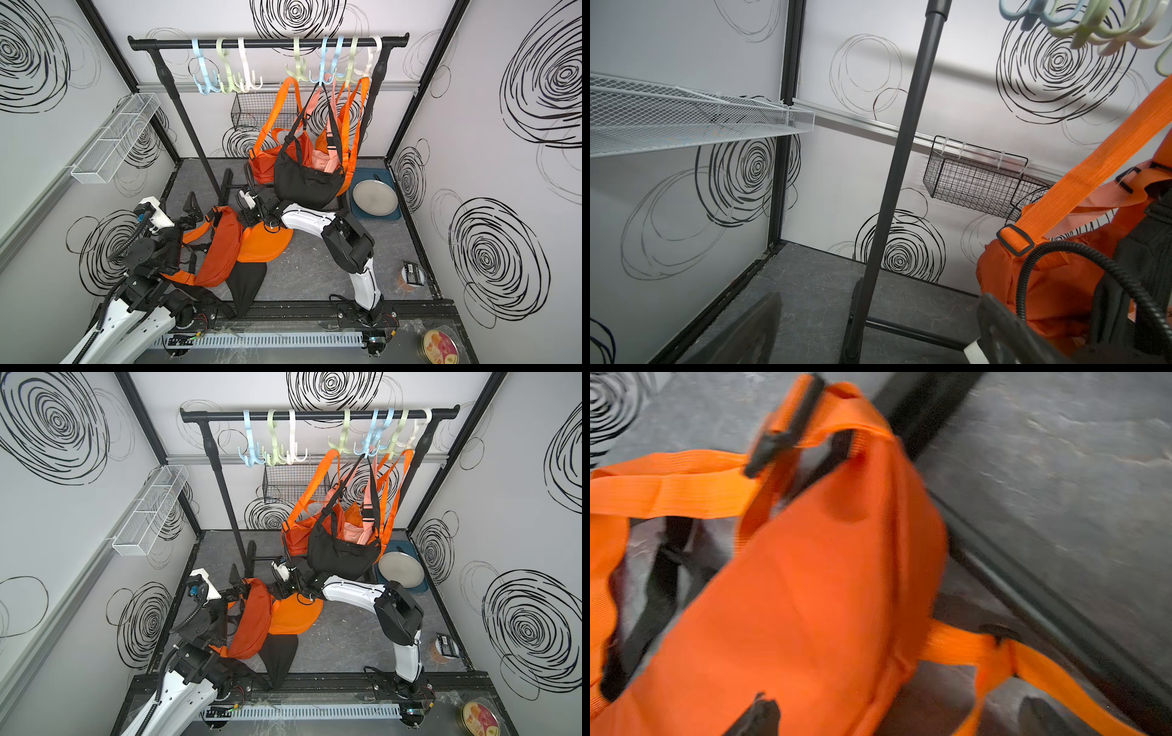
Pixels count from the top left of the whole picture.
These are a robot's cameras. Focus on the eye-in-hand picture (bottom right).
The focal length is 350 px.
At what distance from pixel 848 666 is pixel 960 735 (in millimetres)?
53

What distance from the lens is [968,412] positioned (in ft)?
0.730

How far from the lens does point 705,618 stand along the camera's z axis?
0.569 ft

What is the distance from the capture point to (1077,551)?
180mm

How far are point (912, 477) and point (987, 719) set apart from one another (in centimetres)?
11.9

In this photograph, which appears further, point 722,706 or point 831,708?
point 722,706

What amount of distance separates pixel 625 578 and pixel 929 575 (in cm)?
29.5

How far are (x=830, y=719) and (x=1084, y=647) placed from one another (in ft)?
0.348

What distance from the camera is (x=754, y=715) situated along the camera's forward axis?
0.091m

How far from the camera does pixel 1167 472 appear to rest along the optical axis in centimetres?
17.0

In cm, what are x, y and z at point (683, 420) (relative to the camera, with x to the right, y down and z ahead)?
(-19.5, -12.5, 34.8)

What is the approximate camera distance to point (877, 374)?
26.1cm

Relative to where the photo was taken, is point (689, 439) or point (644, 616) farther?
point (689, 439)

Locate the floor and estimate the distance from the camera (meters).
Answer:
(1170, 476), 0.169 meters

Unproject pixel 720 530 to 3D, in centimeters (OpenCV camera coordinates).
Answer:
(-12.9, -1.9, 29.1)

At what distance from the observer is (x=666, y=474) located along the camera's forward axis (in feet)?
0.965

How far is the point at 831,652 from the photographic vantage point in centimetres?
14.6

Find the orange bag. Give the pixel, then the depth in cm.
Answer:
(788, 618), 15.4 cm

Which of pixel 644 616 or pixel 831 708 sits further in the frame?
pixel 644 616
